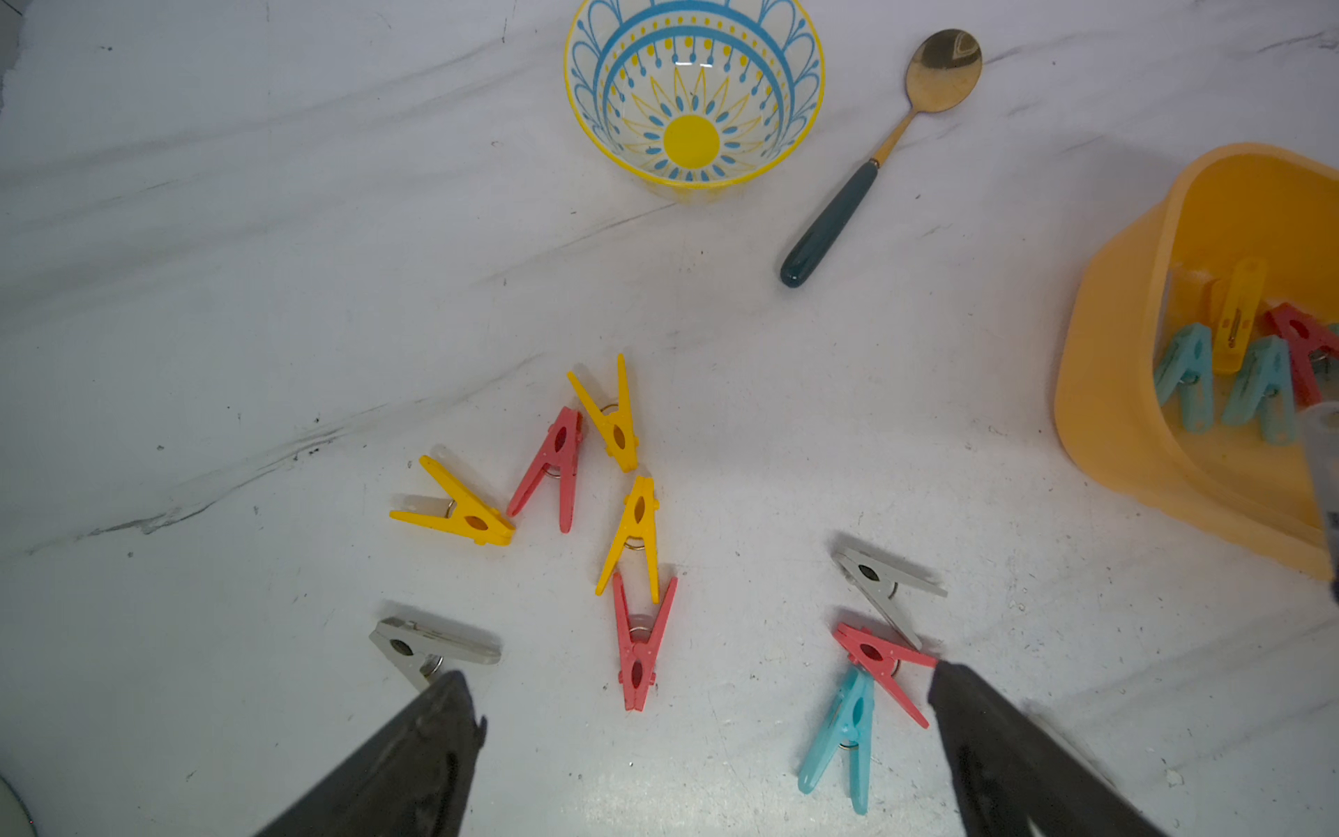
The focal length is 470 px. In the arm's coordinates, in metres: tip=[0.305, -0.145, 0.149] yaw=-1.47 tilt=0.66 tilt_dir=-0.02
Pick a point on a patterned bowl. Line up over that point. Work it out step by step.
Patterned bowl: at (691, 95)
Where the gripper would land: (662, 589)
Gap right in the picture ≈ 0.015 m
Gap up in the picture ≈ 0.247 m
Picture right, in the arm's axes = (cos(yaw), sin(yaw)) = (cos(-1.47), sin(-1.47)) = (0.101, -0.995)
Picture up, in the arm's axes = (-sin(yaw), cos(yaw)) = (0.995, 0.101)
Move = gap right × picture right + gap up × picture up = 0.015 × (0.101, -0.995) + 0.247 × (0.995, 0.101) = (0.247, 0.010) m
Target = tip + move = (0.305, -0.145) + (0.247, 0.010) = (0.552, -0.135) m
Length of the move = √(0.247² + 0.010²) = 0.247 m
Lined up before moving (within 0.02 m)? 0.247 ≥ 0.02, so no
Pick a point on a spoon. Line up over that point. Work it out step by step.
Spoon: at (855, 210)
Where the gripper would land: (662, 589)
Gap right in the picture ≈ 0.109 m
Gap up in the picture ≈ 0.190 m
Picture right, in the arm's axes = (cos(yaw), sin(yaw)) = (cos(-1.47), sin(-1.47)) = (0.101, -0.995)
Picture up, in the arm's axes = (-sin(yaw), cos(yaw)) = (0.995, 0.101)
Move = gap right × picture right + gap up × picture up = 0.109 × (0.101, -0.995) + 0.190 × (0.995, 0.101) = (0.200, -0.089) m
Target = tip + move = (0.305, -0.145) + (0.200, -0.089) = (0.505, -0.234) m
Length of the move = √(0.200² + (-0.089)²) = 0.219 m
Lined up before moving (within 0.02 m)? 0.219 ≥ 0.02, so no
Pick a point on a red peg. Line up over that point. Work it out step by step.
Red peg: at (641, 645)
Where the gripper would land: (662, 589)
Gap right in the picture ≈ -0.010 m
Gap up in the picture ≈ -0.022 m
Picture right, in the arm's axes = (cos(yaw), sin(yaw)) = (cos(-1.47), sin(-1.47)) = (0.101, -0.995)
Picture up, in the arm's axes = (-sin(yaw), cos(yaw)) = (0.995, 0.101)
Move = gap right × picture right + gap up × picture up = -0.010 × (0.101, -0.995) + (-0.022) × (0.995, 0.101) = (-0.023, 0.008) m
Target = tip + move = (0.305, -0.145) + (-0.023, 0.008) = (0.282, -0.137) m
Length of the move = √((-0.023)² + 0.008²) = 0.024 m
Lined up before moving (within 0.02 m)? 0.024 ≥ 0.02, so no
